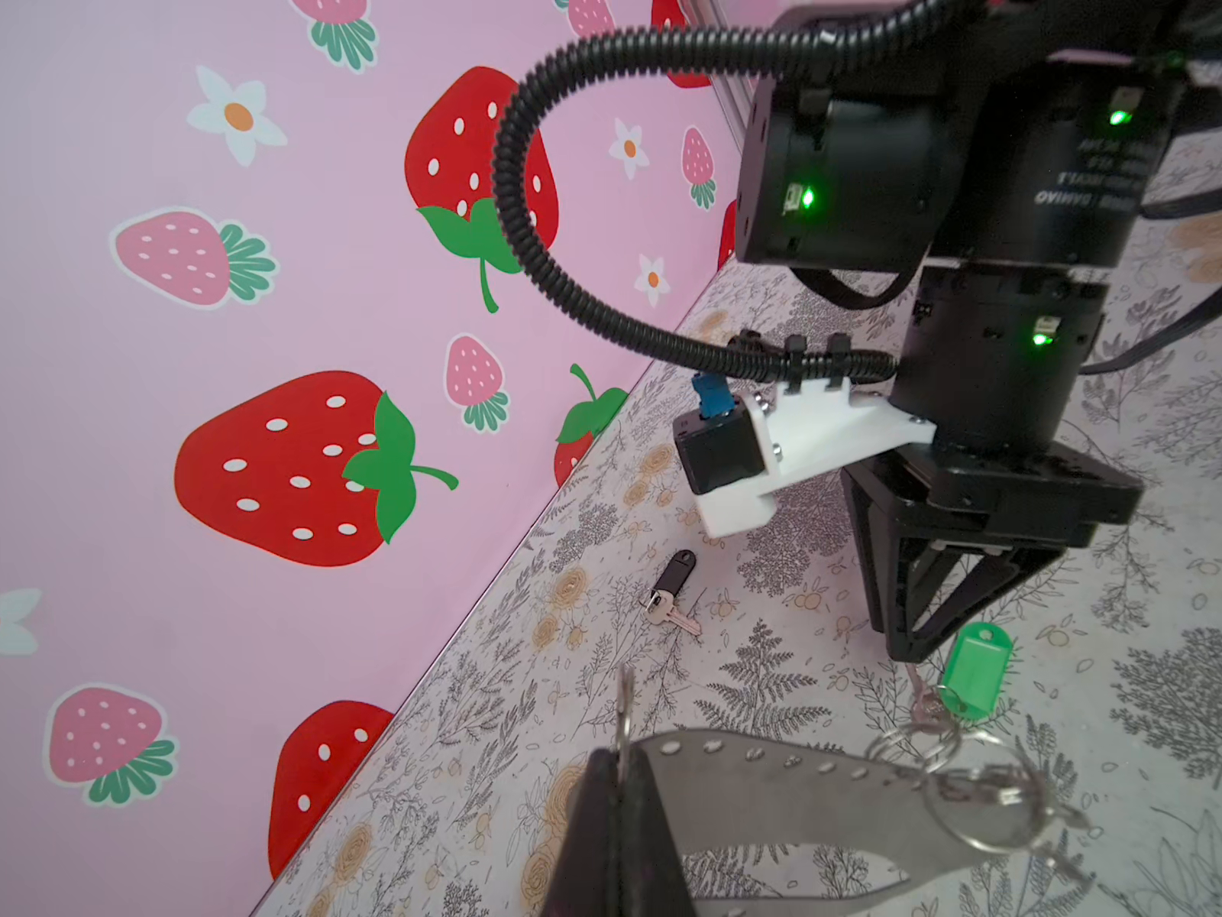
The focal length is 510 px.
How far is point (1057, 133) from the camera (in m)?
0.151
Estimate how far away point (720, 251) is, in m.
0.764
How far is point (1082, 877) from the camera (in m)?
0.191
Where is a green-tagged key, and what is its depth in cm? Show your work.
Location: (975, 670)
Edges: (960, 718), (990, 624)
Size in the image = √((990 − 960)² + (718 − 624)²) = 99 px
True size ≈ 4.7 cm
Depth = focal length × true size ÷ size in the image = 510 × 4.7 ÷ 99 = 24.2 cm
